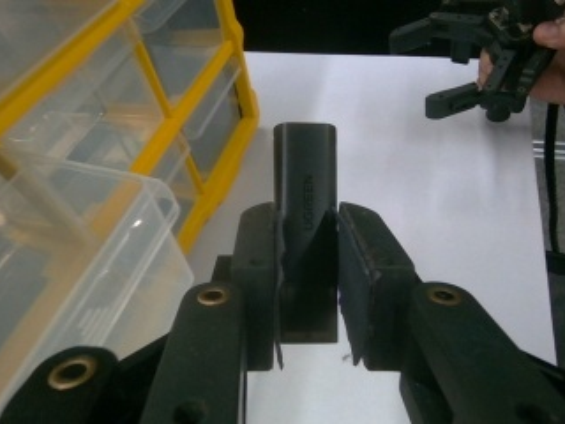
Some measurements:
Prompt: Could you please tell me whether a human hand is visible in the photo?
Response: Yes, partly visible.

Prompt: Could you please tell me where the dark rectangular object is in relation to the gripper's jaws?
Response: Between the two jaws.

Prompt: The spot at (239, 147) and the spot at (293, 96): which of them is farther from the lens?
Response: The spot at (293, 96).

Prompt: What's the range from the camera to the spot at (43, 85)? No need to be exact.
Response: 19 cm.

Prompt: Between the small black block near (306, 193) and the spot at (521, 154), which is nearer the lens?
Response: The small black block near (306, 193).

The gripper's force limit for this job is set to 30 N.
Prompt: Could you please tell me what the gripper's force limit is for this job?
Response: The gripper's force limit is 30 N.

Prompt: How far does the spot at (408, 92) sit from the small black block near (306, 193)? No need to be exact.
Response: 44 cm.

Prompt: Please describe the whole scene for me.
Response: A black gripper is holding a dark rectangular object over a white surface. On the left there is a yellow-framed organizer with clear plastic drawers, one of which appears to be pulled open. At the upper right, a hand is near another black gripper-like device.

